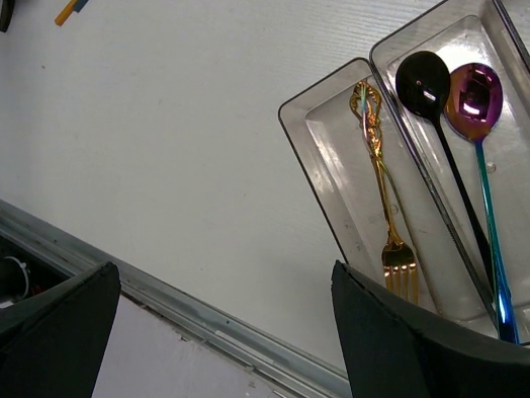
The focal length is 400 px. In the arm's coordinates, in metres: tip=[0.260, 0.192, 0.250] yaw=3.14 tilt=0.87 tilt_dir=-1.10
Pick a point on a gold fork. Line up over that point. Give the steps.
Gold fork: at (398, 259)
Going straight down, the gripper lands at: (362, 211)
Offset right in the picture ≈ 0.034 m
Offset up in the picture ≈ -0.040 m
Picture right, in the arm's axes = (cos(yaw), sin(yaw)) = (cos(3.14), sin(3.14)) = (-1.000, 0.002)
Picture up, in the arm's axes = (-sin(yaw), cos(yaw)) = (-0.002, -1.000)
Move = offset right × picture right + offset up × picture up = 0.034 × (-1.000, 0.002) + (-0.040) × (-0.002, -1.000) = (-0.034, 0.040) m
New position = tip + move = (0.260, 0.192) + (-0.034, 0.040) = (0.226, 0.232) m
Length of the move = √((-0.034)² + 0.040²) = 0.052 m
Lined up to begin with (within 0.02 m)? 0.052 ≥ 0.02, so no
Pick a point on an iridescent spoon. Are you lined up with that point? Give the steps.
Iridescent spoon: at (474, 105)
Going straight down, the gripper lands at: (362, 211)
Offset right in the picture ≈ 0.083 m
Offset up in the picture ≈ 0.085 m
Picture right, in the arm's axes = (cos(yaw), sin(yaw)) = (cos(3.14), sin(3.14)) = (-1.000, 0.002)
Picture up, in the arm's axes = (-sin(yaw), cos(yaw)) = (-0.002, -1.000)
Move = offset right × picture right + offset up × picture up = 0.083 × (-1.000, 0.002) + 0.085 × (-0.002, -1.000) = (-0.083, -0.085) m
New position = tip + move = (0.260, 0.192) + (-0.083, -0.085) = (0.177, 0.107) m
Length of the move = √((-0.083)² + (-0.085)²) = 0.119 m
Lined up (within 0.02 m)? 0.119 ≥ 0.02, so no
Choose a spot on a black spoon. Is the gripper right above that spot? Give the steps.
Black spoon: at (422, 80)
Going straight down, the gripper lands at: (362, 211)
Offset right in the picture ≈ 0.046 m
Offset up in the picture ≈ 0.107 m
Picture right, in the arm's axes = (cos(yaw), sin(yaw)) = (cos(3.14), sin(3.14)) = (-1.000, 0.002)
Picture up, in the arm's axes = (-sin(yaw), cos(yaw)) = (-0.002, -1.000)
Move = offset right × picture right + offset up × picture up = 0.046 × (-1.000, 0.002) + 0.107 × (-0.002, -1.000) = (-0.046, -0.107) m
New position = tip + move = (0.260, 0.192) + (-0.046, -0.107) = (0.214, 0.085) m
Length of the move = √((-0.046)² + (-0.107)²) = 0.116 m
Lined up (within 0.02 m)? 0.116 ≥ 0.02, so no
